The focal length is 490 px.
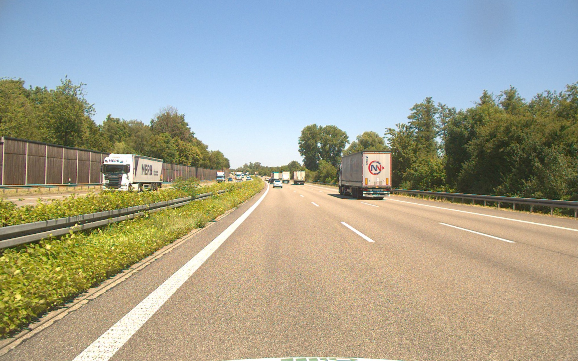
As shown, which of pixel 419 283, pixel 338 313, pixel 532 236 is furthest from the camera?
pixel 532 236

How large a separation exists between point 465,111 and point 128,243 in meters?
42.1

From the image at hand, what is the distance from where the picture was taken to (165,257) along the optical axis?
9968 millimetres

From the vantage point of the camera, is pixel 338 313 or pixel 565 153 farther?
pixel 565 153

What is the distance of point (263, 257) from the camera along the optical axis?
9867 mm

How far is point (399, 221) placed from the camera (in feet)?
62.1

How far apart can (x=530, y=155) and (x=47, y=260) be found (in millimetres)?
32020

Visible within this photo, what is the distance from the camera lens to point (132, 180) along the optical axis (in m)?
51.9

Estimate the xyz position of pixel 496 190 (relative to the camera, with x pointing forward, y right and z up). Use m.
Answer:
(34.09, 14.23, -0.85)

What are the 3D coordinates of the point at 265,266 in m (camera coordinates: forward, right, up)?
(8.87, -0.51, -1.56)

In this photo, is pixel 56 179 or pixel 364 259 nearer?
pixel 364 259

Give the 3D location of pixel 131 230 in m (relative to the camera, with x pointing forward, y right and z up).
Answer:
(11.82, -3.95, -1.22)

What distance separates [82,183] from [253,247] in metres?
55.2

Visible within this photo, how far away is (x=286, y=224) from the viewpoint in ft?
57.1

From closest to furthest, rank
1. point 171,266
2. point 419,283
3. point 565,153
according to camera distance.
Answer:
point 419,283 → point 171,266 → point 565,153

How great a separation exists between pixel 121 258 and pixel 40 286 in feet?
7.98

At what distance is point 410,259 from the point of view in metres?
9.68

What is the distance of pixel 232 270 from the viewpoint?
834cm

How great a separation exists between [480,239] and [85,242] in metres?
9.93

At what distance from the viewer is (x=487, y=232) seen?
15.0 meters

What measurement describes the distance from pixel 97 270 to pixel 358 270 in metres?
4.23

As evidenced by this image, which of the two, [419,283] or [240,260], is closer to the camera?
[419,283]

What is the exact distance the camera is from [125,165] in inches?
2017
